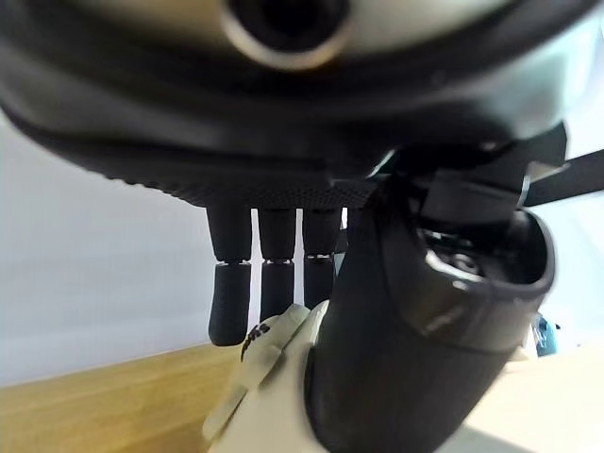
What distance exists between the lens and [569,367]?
6.3 centimetres

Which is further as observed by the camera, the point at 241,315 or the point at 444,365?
the point at 241,315

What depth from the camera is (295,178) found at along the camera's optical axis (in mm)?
64

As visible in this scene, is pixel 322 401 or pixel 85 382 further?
pixel 85 382

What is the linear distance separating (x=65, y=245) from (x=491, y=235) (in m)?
0.235

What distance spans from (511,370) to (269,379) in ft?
0.206

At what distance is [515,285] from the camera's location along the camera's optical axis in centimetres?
5.3

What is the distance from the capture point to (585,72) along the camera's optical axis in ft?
0.163

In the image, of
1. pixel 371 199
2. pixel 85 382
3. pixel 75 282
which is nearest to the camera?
pixel 371 199

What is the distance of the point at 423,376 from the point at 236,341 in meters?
0.098

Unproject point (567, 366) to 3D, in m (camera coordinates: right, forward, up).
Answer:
(0.055, 0.063, -0.028)

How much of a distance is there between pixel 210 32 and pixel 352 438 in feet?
0.297

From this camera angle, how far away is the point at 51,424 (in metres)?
0.111

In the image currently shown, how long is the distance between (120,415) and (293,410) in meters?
0.106

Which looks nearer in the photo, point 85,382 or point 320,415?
point 320,415

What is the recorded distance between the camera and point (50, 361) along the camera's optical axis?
16.7 centimetres

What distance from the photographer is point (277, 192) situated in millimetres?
76

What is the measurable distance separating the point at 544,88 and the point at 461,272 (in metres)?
0.034

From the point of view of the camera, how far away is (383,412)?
0.068m

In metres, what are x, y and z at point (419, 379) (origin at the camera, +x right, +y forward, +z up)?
(0.022, 0.062, -0.031)

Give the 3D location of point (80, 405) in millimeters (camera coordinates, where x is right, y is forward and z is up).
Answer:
(-103, 123, -73)

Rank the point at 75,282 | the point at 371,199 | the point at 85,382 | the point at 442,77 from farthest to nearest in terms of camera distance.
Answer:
1. the point at 75,282
2. the point at 85,382
3. the point at 371,199
4. the point at 442,77

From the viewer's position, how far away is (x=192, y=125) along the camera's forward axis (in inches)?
2.08
